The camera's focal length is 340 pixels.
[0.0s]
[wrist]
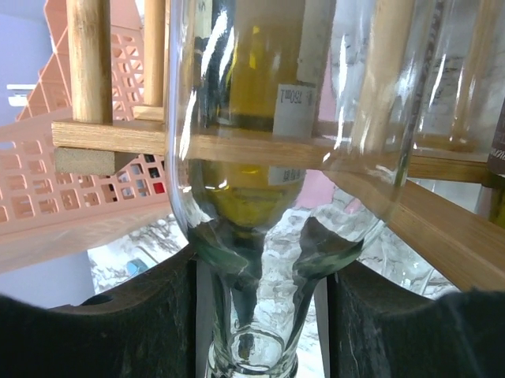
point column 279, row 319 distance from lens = 11 centimetres
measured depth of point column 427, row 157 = 12 centimetres
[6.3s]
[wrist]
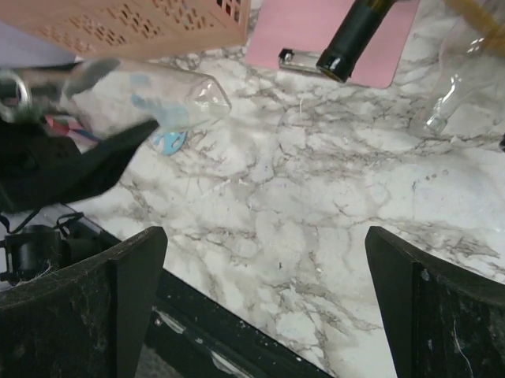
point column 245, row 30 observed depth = 51 centimetres
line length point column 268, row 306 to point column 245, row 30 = 40 centimetres
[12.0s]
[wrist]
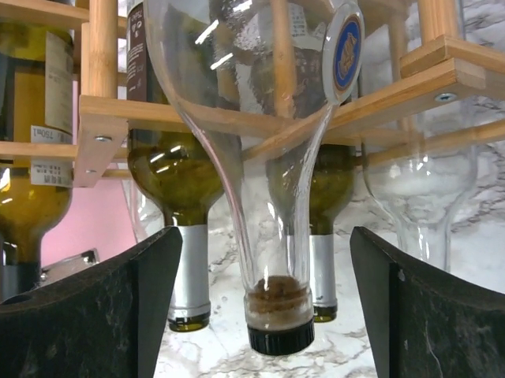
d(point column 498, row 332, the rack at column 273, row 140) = 10 centimetres
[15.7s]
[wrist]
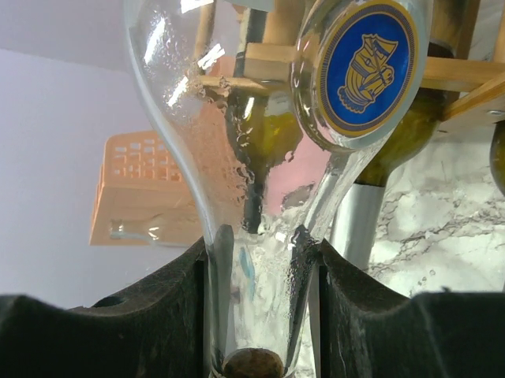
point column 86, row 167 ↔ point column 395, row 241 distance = 80 centimetres
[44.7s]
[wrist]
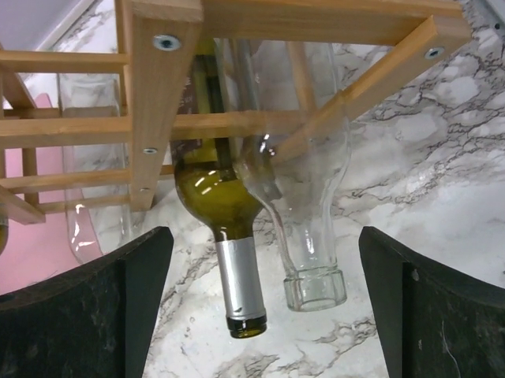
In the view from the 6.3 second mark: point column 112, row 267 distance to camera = 10 centimetres
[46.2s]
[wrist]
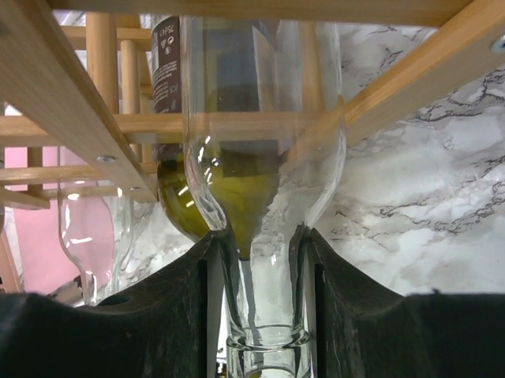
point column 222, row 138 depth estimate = 11 centimetres
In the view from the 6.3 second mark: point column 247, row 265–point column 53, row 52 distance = 61 centimetres
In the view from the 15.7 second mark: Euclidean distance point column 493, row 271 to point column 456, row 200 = 7 centimetres
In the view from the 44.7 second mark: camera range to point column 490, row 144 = 25 centimetres
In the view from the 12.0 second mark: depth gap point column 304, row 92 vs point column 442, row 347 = 6 centimetres
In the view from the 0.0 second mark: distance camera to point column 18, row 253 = 40 centimetres
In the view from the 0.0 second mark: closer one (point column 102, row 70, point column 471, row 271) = Point column 471, row 271
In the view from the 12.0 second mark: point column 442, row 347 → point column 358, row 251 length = 7 centimetres
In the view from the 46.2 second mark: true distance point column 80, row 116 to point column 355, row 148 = 19 centimetres
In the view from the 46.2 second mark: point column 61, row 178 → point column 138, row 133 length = 13 centimetres
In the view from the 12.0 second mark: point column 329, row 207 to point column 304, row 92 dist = 15 centimetres
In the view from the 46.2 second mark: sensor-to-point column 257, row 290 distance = 12 centimetres
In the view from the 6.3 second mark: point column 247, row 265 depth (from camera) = 48 centimetres
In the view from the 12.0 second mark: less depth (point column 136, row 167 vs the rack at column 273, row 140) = The rack at column 273, row 140
